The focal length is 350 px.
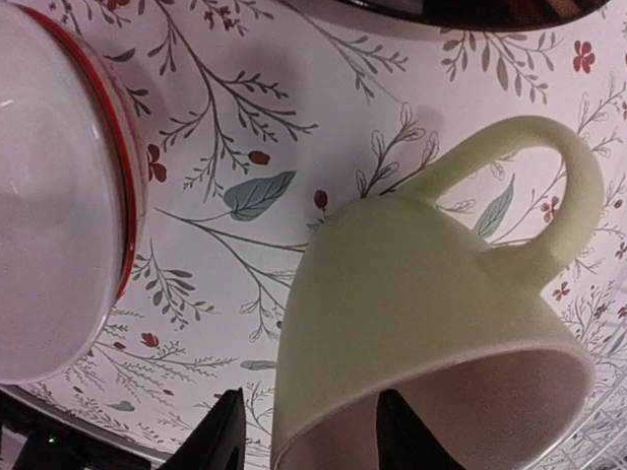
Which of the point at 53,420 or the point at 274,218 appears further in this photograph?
the point at 53,420

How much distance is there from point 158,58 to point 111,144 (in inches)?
2.81

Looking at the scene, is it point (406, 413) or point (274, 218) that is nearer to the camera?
point (406, 413)

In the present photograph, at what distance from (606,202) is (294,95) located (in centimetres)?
17.9

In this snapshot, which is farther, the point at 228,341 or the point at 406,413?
the point at 228,341

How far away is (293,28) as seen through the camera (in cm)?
11.3

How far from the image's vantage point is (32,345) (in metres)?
0.082

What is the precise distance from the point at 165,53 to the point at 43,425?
1.114ft

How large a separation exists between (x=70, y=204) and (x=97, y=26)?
0.075 meters

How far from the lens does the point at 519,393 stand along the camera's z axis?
8.3cm

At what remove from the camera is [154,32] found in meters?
0.110

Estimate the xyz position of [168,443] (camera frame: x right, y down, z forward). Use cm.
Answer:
(-12.0, 17.3, 23.5)

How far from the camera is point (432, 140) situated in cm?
13.4

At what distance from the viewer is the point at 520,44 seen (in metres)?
0.114

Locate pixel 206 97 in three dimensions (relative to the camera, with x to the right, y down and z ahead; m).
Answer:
(-0.042, -0.053, 0.124)

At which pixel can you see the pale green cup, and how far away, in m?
[416, 295], 0.066 m

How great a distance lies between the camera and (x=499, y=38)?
0.113 m

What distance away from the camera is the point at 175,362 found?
7.39 inches
